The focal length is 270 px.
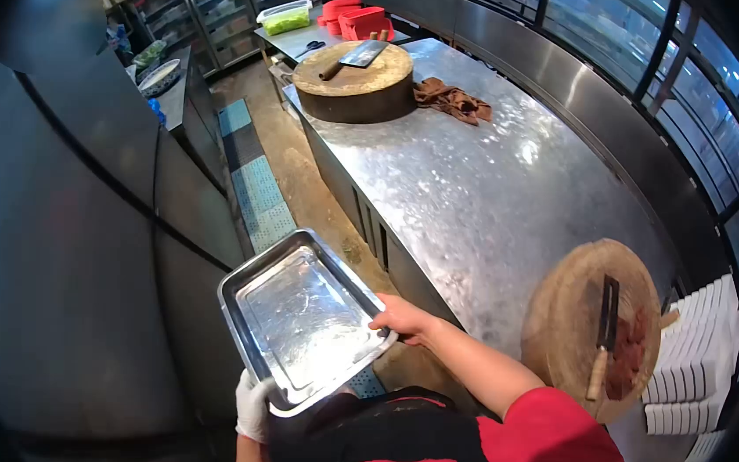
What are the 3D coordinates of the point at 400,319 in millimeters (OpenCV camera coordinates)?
(47, 132, 385)

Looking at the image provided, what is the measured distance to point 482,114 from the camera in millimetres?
759

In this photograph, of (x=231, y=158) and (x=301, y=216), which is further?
(x=231, y=158)

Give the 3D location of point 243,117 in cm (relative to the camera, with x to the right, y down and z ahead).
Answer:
(-104.8, -95.4, 194.1)

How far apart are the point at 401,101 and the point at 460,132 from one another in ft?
0.660

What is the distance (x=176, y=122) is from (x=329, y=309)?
3.655ft

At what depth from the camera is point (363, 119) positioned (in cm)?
77.0

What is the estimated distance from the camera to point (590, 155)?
671 mm

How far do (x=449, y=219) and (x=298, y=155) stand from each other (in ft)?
4.440

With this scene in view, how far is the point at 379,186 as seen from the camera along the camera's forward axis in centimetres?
67.3

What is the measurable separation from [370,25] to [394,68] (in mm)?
404

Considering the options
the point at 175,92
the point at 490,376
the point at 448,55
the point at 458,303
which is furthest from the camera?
the point at 175,92

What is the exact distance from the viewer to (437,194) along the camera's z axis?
0.652 meters

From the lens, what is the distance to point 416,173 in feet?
2.231

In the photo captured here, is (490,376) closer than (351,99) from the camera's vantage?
Yes

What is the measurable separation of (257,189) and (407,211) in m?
1.302

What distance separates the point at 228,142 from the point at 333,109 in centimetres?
155.0

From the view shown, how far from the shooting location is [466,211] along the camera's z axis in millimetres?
625

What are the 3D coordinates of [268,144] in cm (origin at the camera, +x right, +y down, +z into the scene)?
(-72.8, -62.4, 178.7)

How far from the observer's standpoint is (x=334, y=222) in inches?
58.22

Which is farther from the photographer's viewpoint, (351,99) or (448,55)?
(448,55)

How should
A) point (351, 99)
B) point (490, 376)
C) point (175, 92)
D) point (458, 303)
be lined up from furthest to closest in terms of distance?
1. point (175, 92)
2. point (351, 99)
3. point (458, 303)
4. point (490, 376)

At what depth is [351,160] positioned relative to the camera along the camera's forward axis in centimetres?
72.1
